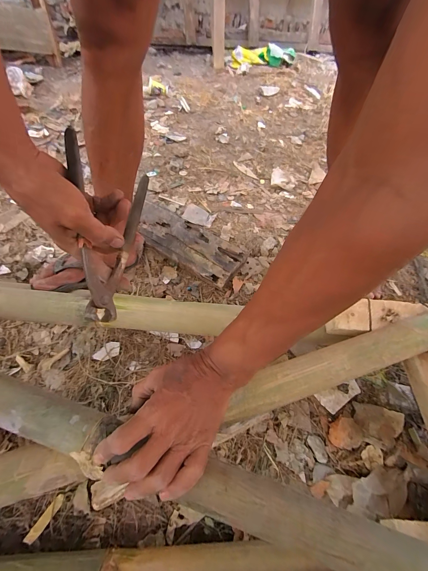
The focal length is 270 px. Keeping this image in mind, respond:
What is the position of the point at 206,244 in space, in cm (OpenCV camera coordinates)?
(-2.0, -10.6, 69.9)

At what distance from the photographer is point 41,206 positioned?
0.856ft

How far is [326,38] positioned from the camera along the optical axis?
190.7cm

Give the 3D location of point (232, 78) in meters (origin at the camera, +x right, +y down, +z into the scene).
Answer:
(0.105, -1.169, 1.511)

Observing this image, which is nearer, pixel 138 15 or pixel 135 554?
pixel 135 554

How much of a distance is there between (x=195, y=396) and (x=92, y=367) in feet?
1.08

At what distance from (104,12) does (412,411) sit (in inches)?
33.30

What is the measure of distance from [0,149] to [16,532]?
510 mm

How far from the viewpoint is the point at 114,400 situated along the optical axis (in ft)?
1.64

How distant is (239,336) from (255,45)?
7.186 feet

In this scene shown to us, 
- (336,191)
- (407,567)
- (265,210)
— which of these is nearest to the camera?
(336,191)

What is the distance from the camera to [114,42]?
40.3 cm

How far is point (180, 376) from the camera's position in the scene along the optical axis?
0.31 meters

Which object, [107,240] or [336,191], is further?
[107,240]

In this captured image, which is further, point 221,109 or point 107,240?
point 221,109

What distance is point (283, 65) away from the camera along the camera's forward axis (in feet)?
5.40

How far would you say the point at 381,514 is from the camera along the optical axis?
1.354 ft

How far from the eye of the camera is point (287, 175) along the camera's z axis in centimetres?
98.7

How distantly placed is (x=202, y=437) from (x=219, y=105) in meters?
1.50

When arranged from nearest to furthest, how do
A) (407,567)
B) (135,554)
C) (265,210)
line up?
1. (407,567)
2. (135,554)
3. (265,210)

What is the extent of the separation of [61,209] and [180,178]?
0.78 m

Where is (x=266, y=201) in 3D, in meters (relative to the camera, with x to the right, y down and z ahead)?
(0.183, -0.292, 0.925)

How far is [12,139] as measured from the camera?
25.6cm
